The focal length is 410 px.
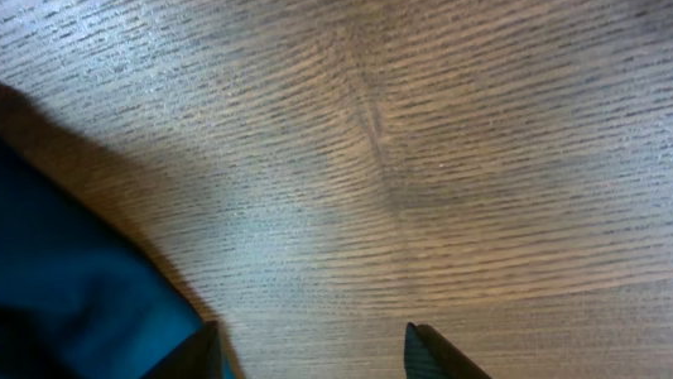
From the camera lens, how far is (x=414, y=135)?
11.0cm

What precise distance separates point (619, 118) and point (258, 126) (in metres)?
0.091

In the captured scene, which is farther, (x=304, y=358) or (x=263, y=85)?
(x=304, y=358)

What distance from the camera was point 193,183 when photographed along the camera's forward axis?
13.0cm

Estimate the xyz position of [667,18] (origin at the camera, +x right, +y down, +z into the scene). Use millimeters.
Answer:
(69, -36, 87)

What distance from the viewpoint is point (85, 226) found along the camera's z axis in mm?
143

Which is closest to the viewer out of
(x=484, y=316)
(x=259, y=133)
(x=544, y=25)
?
(x=544, y=25)

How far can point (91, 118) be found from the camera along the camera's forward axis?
12.1 cm

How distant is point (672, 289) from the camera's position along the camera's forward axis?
0.127 m

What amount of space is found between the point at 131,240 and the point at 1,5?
0.270 ft

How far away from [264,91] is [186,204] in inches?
2.01

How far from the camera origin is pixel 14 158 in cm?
13.3

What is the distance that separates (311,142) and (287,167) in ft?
0.038

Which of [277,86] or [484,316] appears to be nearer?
[277,86]

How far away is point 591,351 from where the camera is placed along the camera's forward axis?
0.147 m

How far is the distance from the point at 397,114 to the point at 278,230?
56mm

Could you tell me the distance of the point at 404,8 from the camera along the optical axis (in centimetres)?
9.2

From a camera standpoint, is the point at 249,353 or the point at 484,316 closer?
the point at 484,316

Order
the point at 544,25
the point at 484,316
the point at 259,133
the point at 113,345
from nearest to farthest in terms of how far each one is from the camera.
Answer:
the point at 544,25 < the point at 259,133 < the point at 484,316 < the point at 113,345

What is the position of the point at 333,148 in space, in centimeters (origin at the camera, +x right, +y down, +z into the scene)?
(-0.1, -1.2, 11.5)

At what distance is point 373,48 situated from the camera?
0.098 metres

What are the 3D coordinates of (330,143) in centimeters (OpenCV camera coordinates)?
(-0.2, -1.3, 11.4)

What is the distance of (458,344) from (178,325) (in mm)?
112
